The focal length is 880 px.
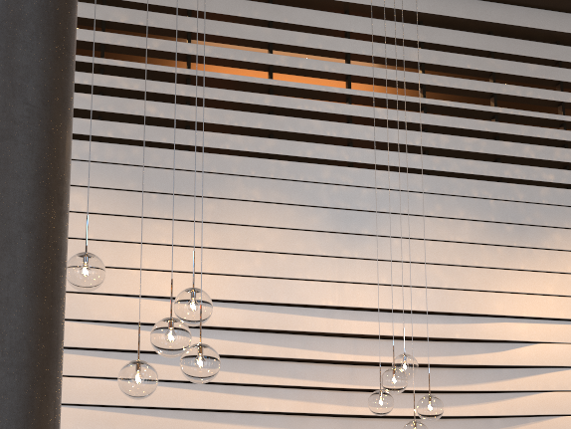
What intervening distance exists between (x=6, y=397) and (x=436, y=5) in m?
5.70

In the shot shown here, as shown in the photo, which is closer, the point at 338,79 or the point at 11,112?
the point at 11,112

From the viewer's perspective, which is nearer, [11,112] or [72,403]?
[11,112]

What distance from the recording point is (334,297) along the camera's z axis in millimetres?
6105

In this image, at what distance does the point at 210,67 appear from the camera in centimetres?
893

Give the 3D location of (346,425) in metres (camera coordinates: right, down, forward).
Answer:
(0.44, 1.51, 6.20)

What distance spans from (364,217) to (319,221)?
1.10ft

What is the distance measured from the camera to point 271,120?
21.1ft

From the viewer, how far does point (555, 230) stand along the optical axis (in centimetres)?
668

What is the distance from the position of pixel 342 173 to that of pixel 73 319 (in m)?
2.15

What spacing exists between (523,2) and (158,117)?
3066 millimetres

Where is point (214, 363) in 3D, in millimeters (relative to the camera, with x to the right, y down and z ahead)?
(-295, 611, 3592)

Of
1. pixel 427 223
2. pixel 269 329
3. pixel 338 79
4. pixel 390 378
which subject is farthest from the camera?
pixel 338 79

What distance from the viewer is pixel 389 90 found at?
9.32 metres

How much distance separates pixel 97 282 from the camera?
12.4 feet

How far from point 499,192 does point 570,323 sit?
3.70ft

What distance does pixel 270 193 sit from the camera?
246 inches

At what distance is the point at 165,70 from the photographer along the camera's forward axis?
6.42 m

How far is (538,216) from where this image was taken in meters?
6.68

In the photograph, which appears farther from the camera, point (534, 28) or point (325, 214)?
point (534, 28)

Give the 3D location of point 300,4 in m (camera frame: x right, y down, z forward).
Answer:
(0.12, -1.55, 6.95)

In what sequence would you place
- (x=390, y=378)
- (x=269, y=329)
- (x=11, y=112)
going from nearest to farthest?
(x=11, y=112)
(x=390, y=378)
(x=269, y=329)

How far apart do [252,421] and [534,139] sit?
124 inches
